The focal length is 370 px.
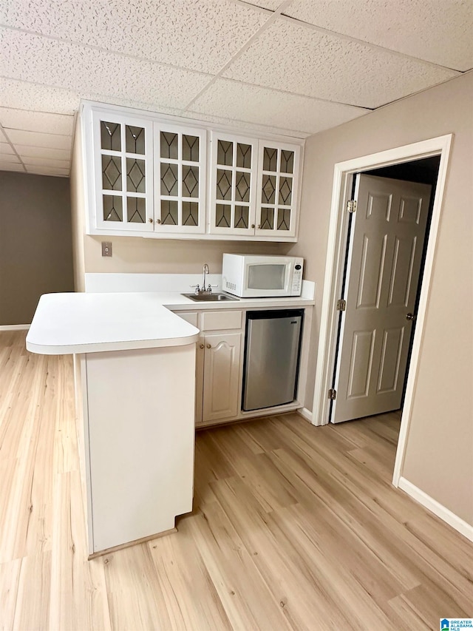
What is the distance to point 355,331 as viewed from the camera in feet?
9.41

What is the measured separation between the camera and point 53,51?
168cm

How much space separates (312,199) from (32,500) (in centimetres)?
276

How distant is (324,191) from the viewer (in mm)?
2803

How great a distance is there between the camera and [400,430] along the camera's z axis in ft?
7.23

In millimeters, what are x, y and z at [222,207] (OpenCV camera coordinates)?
(-113, -848, 2871)

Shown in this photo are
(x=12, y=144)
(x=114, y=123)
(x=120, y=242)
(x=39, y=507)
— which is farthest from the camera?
(x=12, y=144)

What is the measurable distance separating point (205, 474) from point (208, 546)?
1.78 feet

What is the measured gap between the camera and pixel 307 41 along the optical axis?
1.53m

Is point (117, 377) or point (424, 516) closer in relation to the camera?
point (117, 377)

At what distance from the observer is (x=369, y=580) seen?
5.22ft

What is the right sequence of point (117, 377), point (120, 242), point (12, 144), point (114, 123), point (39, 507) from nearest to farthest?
point (117, 377)
point (39, 507)
point (114, 123)
point (120, 242)
point (12, 144)

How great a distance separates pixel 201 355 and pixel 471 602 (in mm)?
1893

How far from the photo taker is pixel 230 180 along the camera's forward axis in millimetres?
2840

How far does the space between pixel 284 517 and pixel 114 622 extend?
917 mm

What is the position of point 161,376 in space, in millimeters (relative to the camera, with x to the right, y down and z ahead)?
(-338, 273, 1646)

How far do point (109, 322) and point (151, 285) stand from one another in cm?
127

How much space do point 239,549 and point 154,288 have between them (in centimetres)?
198

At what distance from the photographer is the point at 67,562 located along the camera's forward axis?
1610 mm

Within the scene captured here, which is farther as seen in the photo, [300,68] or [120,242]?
[120,242]

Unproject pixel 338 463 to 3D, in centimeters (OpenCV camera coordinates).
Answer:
(69, 99, 245)

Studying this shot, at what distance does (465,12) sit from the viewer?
1.31 metres

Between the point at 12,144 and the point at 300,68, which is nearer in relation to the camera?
the point at 300,68
